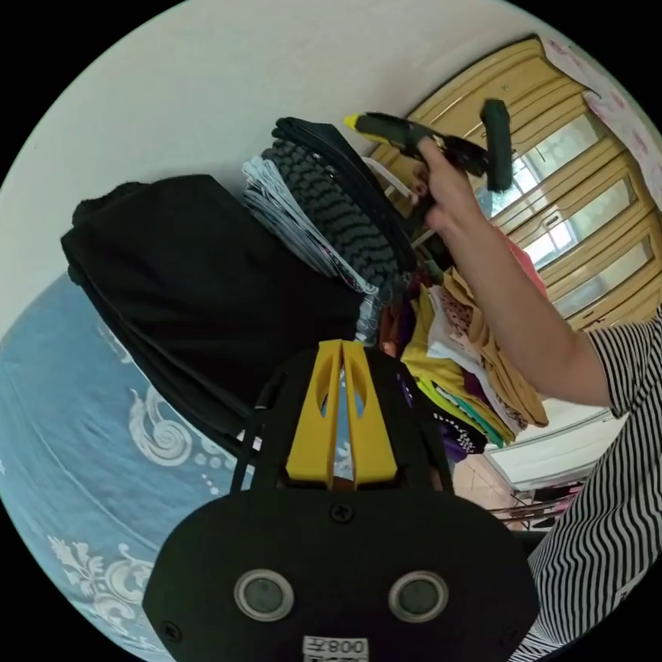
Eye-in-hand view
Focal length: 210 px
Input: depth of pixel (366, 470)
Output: 2.3 in.
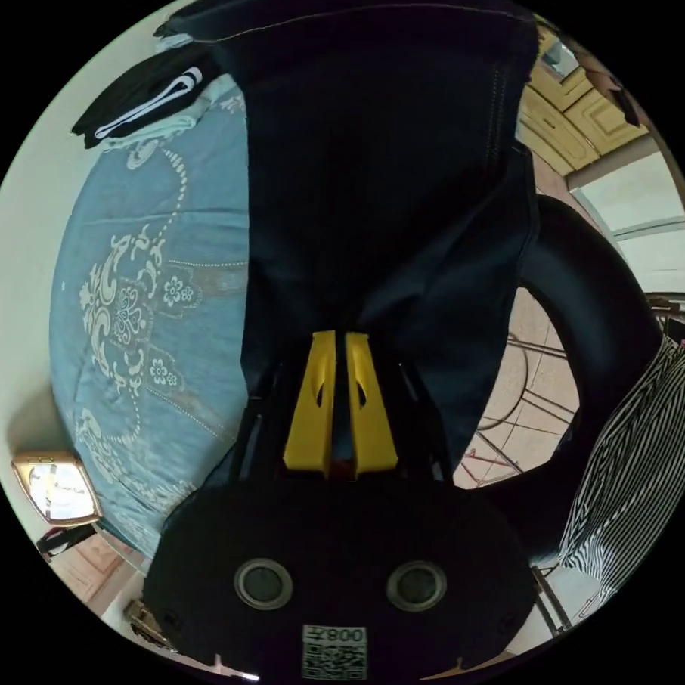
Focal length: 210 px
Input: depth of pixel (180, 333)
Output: 10.3 in.
